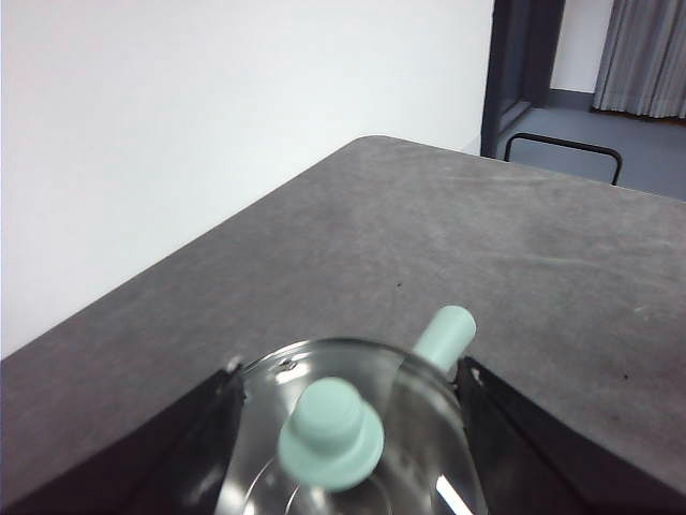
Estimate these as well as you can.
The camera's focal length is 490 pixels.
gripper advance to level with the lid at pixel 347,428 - 0.075 metres
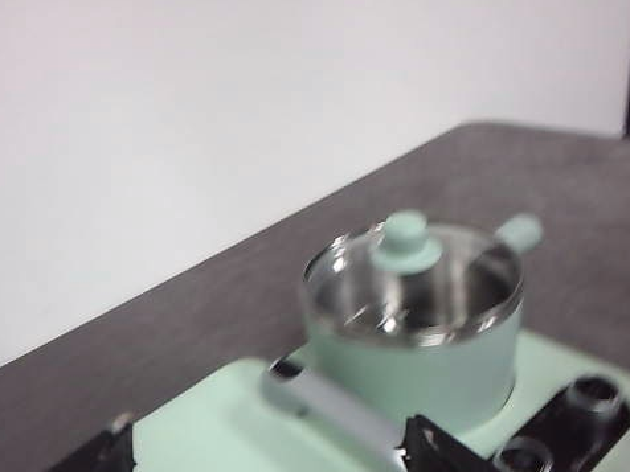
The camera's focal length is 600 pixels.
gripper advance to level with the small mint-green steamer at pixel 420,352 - 0.238 metres
